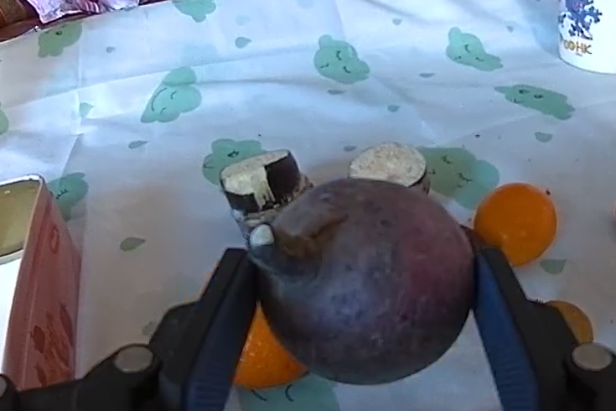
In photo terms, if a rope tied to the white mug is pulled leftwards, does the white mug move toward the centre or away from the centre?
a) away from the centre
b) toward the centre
b
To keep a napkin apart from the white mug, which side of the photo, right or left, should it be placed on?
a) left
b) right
a
